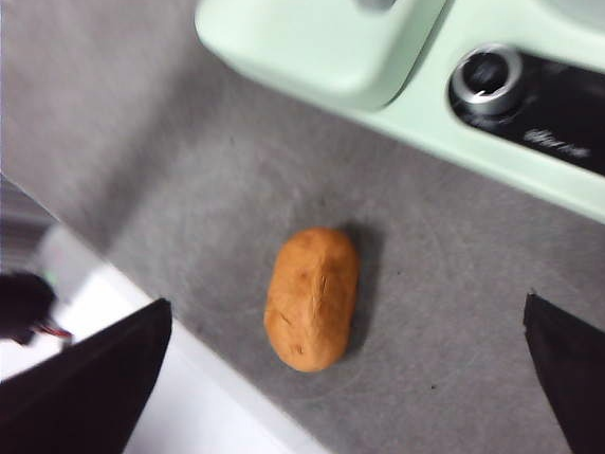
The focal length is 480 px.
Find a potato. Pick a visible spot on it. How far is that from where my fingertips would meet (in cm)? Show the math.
Where the fingertips would meet: at (350, 313), depth ≈ 12.3 cm
Potato: at (313, 284), depth ≈ 29.5 cm
Ahead = object depth - fingertip depth = 29.5 - 12.3 = 17.2 cm
Right of the fingertips ≈ -2.2 cm
Down from the fingertips ≈ 2.3 cm
Total distance = sqrt(ahead^2 + right^2 + down^2) = sqrt(17.2^2 + (-2.2)^2 + 2.3^2) = 17.5 cm
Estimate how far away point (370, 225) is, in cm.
34.0
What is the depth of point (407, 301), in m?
0.316
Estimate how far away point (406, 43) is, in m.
0.272
